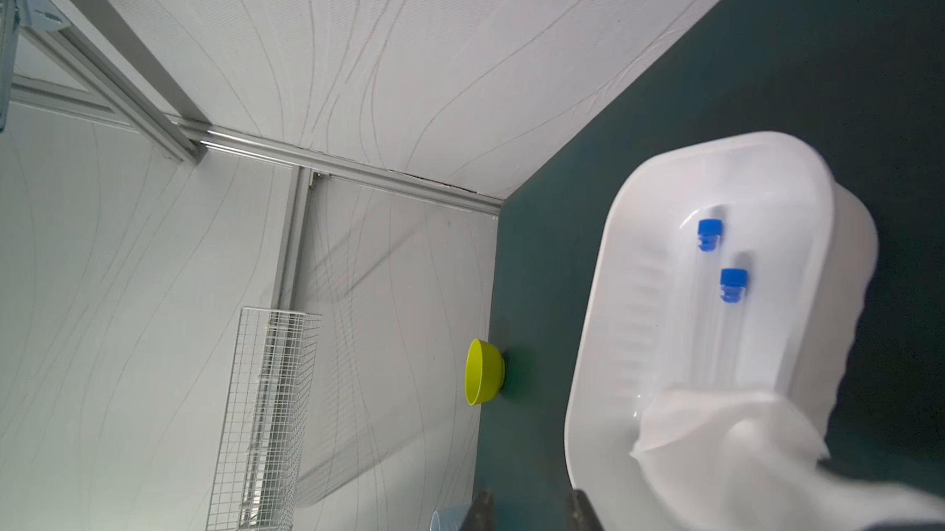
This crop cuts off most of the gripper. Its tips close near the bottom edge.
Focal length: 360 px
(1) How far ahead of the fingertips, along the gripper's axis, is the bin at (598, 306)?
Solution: 20.2 cm
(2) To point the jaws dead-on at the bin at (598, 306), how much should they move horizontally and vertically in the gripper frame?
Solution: Right 6.0 cm, then down 4.3 cm
